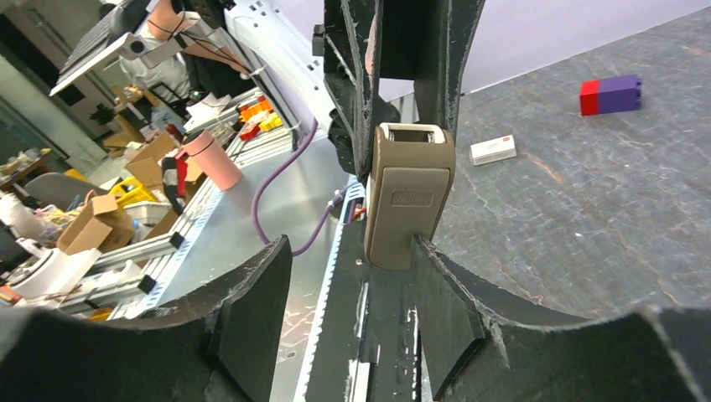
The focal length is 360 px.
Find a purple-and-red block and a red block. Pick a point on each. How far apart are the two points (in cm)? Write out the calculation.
Purple-and-red block: pixel (610, 95), depth ~ 43.8 cm
Red block: pixel (591, 85), depth ~ 45.7 cm
Gap across the image ~ 2.1 cm
Depth gap = 45.7 - 43.8 = 1.9 cm
Total distance = sqrt(gap across the image**2 + depth gap**2) = sqrt(2.1**2 + 1.9**2) = 2.8 cm
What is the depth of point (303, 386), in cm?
36.4
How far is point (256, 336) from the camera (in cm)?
9.7
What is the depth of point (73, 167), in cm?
420.5
